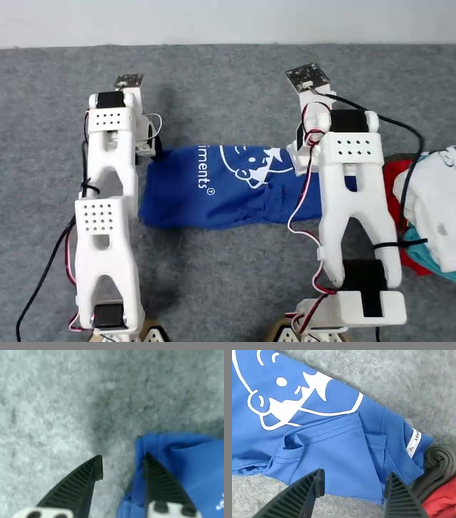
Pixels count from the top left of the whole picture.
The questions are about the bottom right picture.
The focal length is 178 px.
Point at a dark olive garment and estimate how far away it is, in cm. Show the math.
Location: (438, 463)
Edges: (426, 457), (446, 481)
Apparent span = √((446 - 426)² + (481 - 457)²) = 31 px
True span ≈ 3.3 cm
Depth = focal length · true span / apparent span = 178 · 3.3 / 31 = 18.9 cm
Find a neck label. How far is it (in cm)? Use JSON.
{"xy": [413, 442], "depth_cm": 19.8}
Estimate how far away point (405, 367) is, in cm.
20.2
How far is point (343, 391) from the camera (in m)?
0.199
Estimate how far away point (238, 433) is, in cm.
20.0
